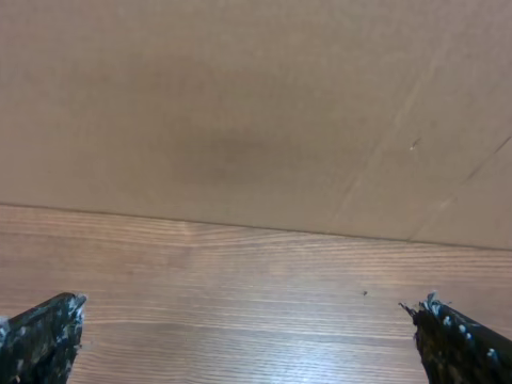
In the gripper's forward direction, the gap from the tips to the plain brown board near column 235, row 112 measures 31.1 centimetres.
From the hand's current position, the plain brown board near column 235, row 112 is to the left.
